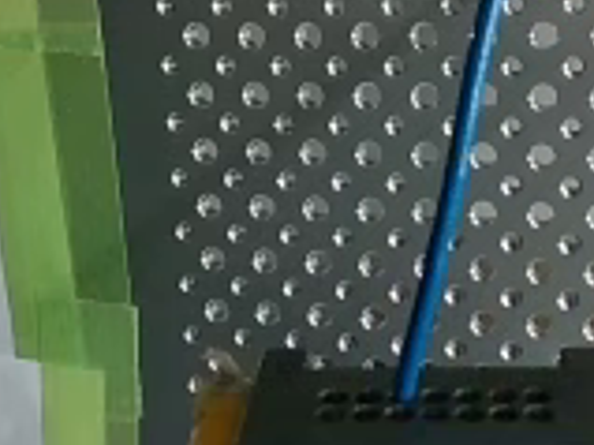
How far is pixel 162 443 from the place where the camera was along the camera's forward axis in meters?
0.444

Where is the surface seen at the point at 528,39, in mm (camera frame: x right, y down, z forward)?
(76, -60, 365)

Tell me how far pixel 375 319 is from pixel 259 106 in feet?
0.284

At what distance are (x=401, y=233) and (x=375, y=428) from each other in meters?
0.282

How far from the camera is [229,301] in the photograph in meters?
0.420

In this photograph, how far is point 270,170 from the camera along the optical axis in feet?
1.322

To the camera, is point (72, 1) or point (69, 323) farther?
point (69, 323)

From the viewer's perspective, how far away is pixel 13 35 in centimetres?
41.9

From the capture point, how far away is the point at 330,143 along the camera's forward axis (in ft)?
1.293

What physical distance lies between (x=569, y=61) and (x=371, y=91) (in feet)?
0.222

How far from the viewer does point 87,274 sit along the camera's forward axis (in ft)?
1.424

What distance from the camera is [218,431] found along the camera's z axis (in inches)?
5.11

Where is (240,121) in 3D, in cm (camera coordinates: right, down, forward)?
(-1.9, -3.5, 40.2)

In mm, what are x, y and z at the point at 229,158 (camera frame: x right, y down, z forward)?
(-24, -23, 406)

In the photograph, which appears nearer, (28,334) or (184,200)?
(184,200)

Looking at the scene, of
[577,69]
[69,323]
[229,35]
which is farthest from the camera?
[69,323]

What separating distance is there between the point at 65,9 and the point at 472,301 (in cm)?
17.6

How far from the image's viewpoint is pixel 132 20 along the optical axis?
1.326 ft

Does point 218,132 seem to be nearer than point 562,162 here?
No

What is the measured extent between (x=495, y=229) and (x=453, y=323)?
0.124 feet

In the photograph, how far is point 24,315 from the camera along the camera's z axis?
1.466ft

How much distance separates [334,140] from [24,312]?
144 millimetres

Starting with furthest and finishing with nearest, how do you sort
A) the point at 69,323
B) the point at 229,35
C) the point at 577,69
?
the point at 69,323
the point at 229,35
the point at 577,69
